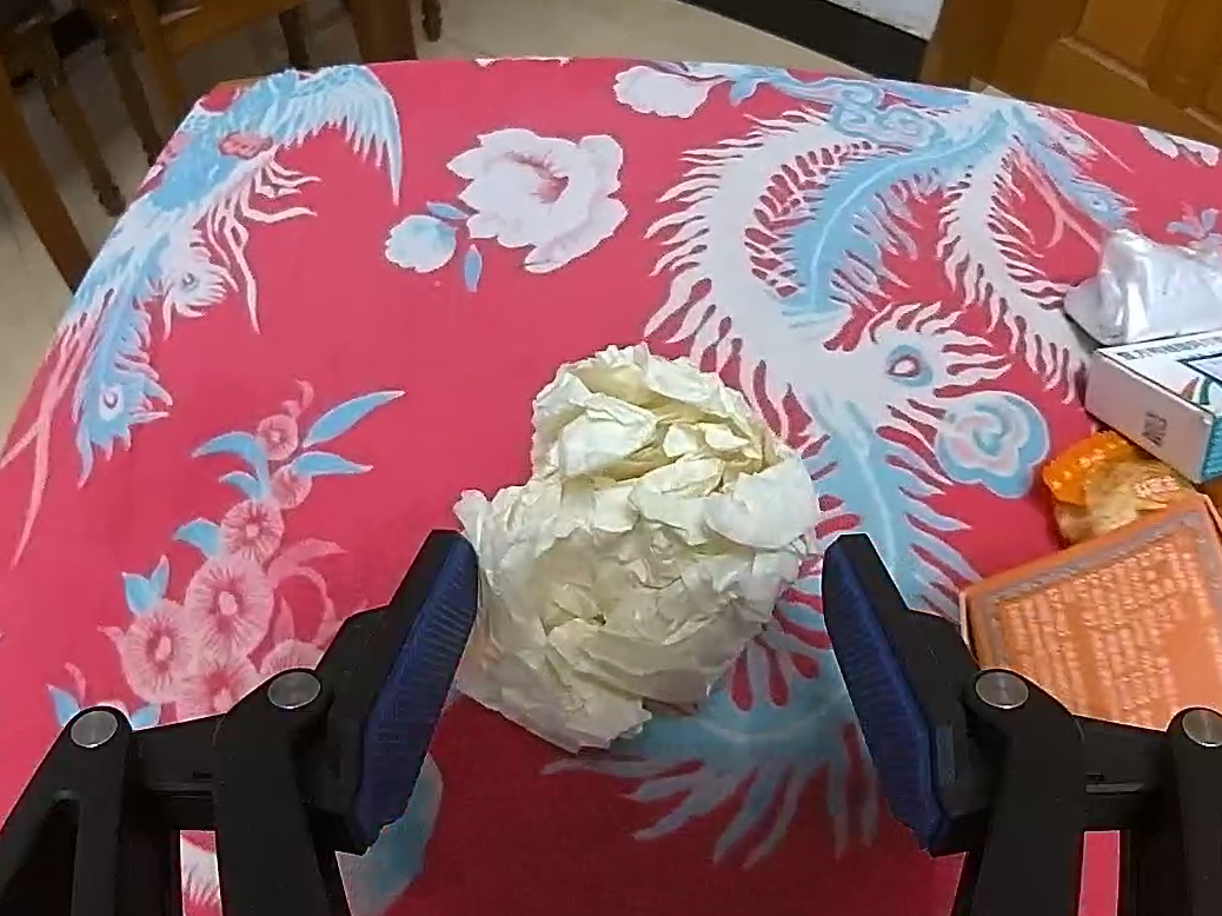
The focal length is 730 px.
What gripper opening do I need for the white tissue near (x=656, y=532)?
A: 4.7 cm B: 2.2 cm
A
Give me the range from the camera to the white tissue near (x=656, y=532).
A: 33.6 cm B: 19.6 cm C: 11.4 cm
C
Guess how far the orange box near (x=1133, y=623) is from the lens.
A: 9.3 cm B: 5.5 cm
A
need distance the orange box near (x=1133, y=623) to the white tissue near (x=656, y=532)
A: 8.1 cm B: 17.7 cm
A
